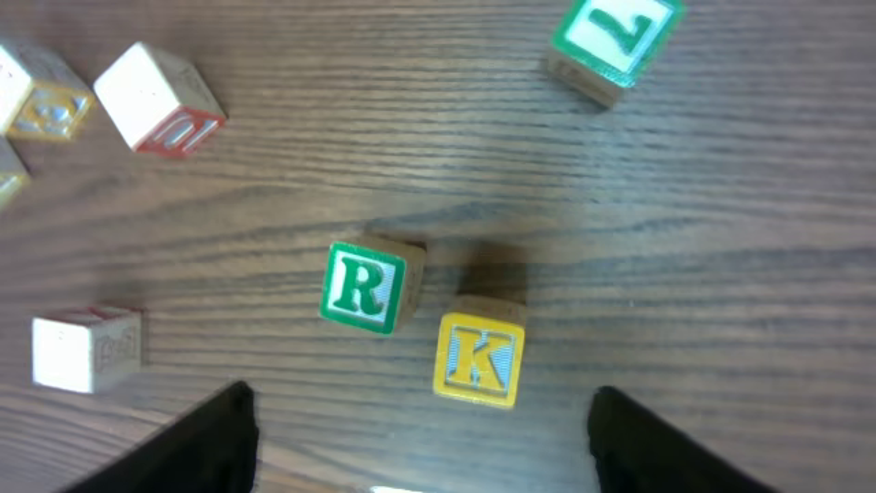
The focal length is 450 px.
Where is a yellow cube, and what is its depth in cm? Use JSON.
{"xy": [47, 102], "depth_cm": 19.5}
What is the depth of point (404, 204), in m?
0.19
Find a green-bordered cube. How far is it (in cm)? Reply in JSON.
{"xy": [612, 33], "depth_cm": 13.4}
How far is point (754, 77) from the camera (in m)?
0.15
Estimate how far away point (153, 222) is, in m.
0.21
